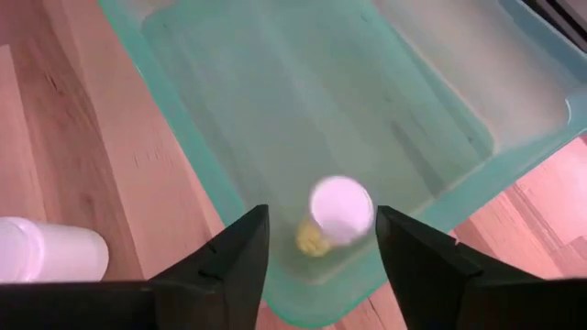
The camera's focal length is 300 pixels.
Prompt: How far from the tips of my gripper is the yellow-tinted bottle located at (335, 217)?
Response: roughly 0.5 cm

